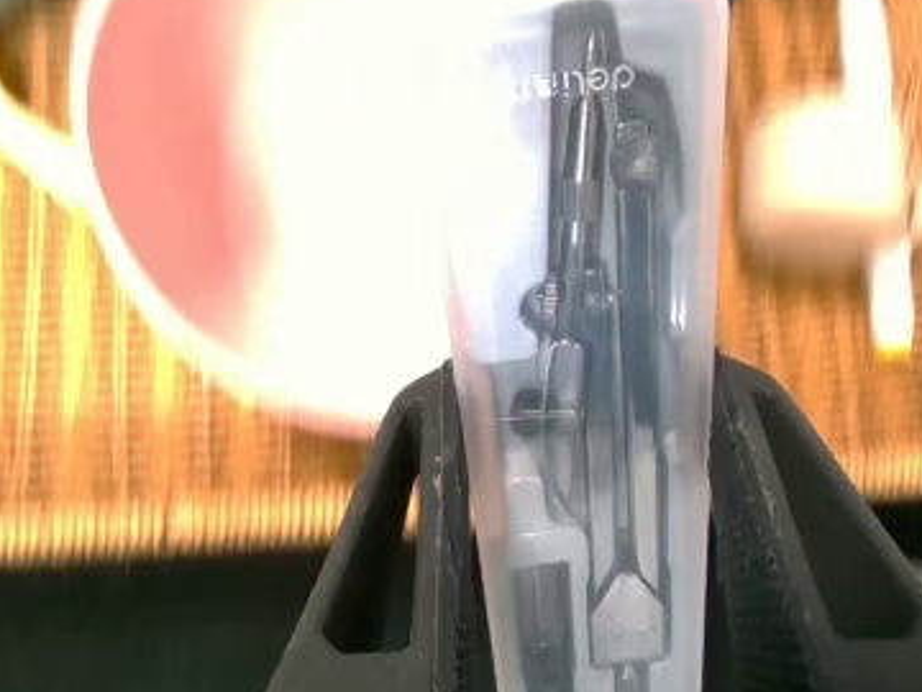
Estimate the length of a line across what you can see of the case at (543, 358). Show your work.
Real span ≈ 3.5 cm
Opposite edges: (451, 355), (712, 365)
Apparent span = √((712 − 451)² + (365 − 355)²) = 261 px
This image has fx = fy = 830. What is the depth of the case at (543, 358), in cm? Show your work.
Depth = focal length × real span / apparent span = 830 × 3.5 / 261 = 11.1 cm
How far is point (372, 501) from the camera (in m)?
0.098
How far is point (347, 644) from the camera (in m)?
0.083
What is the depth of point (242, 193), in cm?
26.1
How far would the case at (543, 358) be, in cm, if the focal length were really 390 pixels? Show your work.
Depth = focal length × real span / apparent span = 390 × 3.5 / 261 = 5.2 cm
